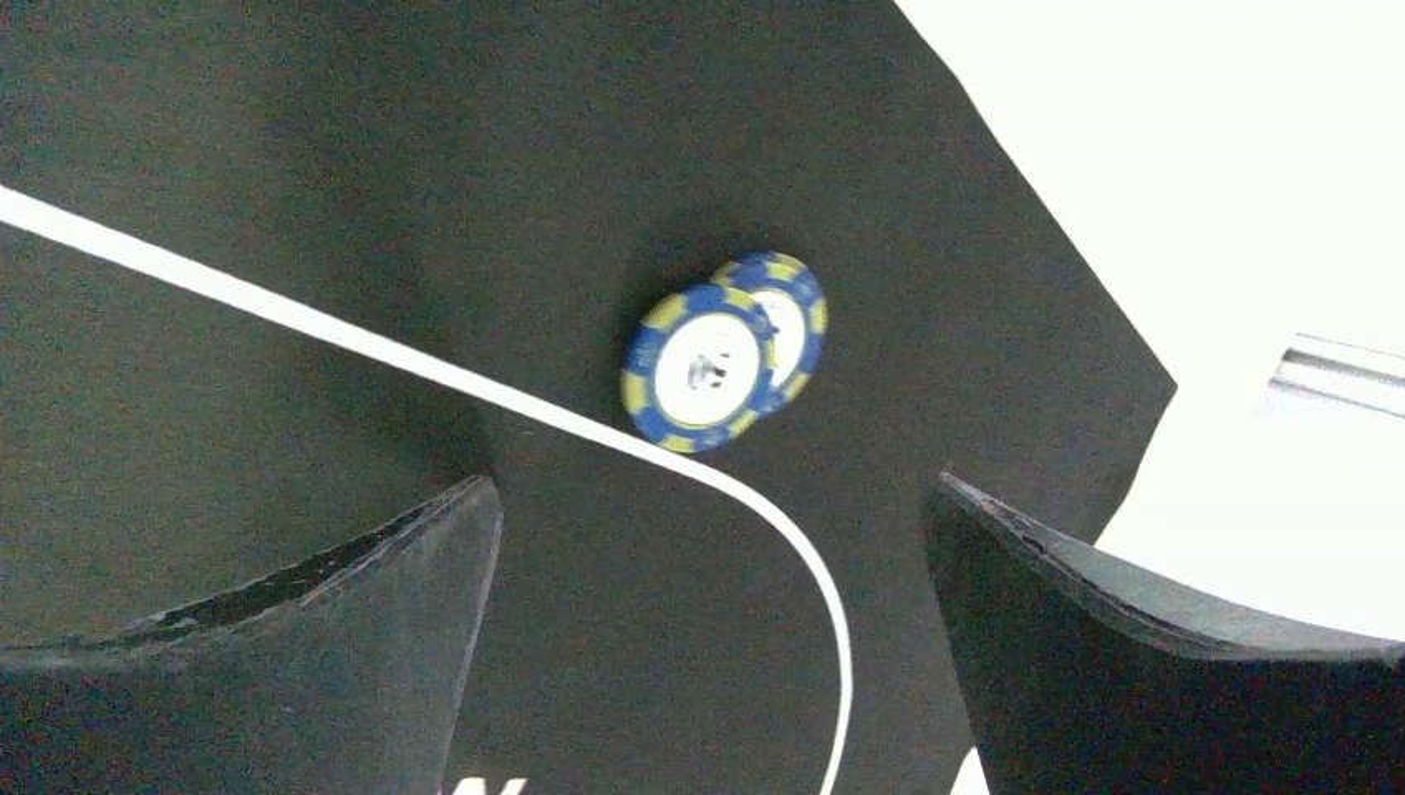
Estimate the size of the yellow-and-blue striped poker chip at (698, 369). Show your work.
Physical size ~ 4.0 cm
Edges: (674, 451), (723, 286)
Size in pixels = sqrt((723 - 674)**2 + (451 - 286)**2) = 172 px
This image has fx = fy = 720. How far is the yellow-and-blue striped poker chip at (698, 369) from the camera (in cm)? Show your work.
Depth = focal length * physical size / size in pixels = 720 * 4.0 / 172 = 16.7 cm
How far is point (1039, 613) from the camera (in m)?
0.09
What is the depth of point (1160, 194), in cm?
27.1
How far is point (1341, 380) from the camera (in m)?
0.43
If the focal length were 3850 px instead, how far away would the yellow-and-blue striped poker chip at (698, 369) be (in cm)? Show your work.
Depth = focal length * physical size / size in pixels = 3850 * 4.0 / 172 = 89.5 cm
